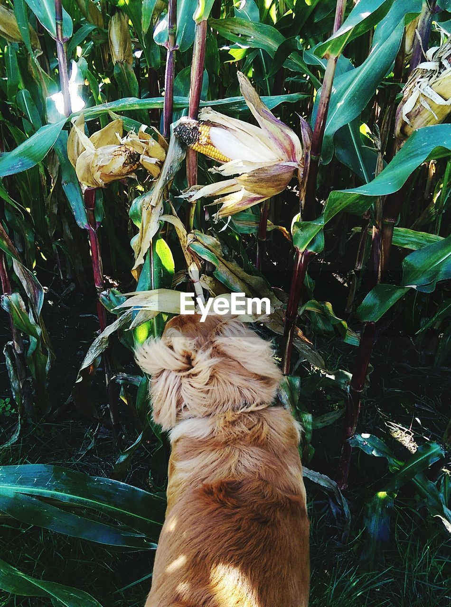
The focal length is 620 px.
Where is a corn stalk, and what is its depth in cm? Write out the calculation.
Location: (98, 289)
Opposite edges: (88, 188), (115, 431)
Size in the image = √((115 − 88)² + (431 − 188)²) = 244 px
True size ≈ 56.3 cm
Distance from the camera = focal length × true size ÷ size in the image = 620 × 56.3 ÷ 244 = 143.1 cm
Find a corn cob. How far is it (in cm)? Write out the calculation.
Location: (199, 139)
Opposite edges: (180, 124), (228, 161)
Size in the image = √((228 − 180)² + (161 − 124)²) = 61 px
True size ≈ 11.2 cm
Distance from the camera = focal length × true size ÷ size in the image = 620 × 11.2 ÷ 61 = 113.8 cm
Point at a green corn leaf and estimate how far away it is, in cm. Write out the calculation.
Location: (359, 87)
Opposite edges: (323, 160), (402, 22)
Size in the image = √((402 − 323)² + (160 − 22)²) = 159 px
True size ≈ 29.4 cm
Distance from the camera = focal length × true size ÷ size in the image = 620 × 29.4 ÷ 159 = 114.6 cm
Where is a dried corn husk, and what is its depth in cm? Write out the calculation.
Location: (244, 153)
Opposite edges: (199, 114), (284, 188)
Size in the image = √((284 − 199)² + (188 − 114)²) = 113 px
True size ≈ 19.7 cm
Distance from the camera = focal length × true size ÷ size in the image = 620 × 19.7 ÷ 113 = 108.1 cm
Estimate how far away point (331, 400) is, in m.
1.892
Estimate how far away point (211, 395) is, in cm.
113.4
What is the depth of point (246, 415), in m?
1.147
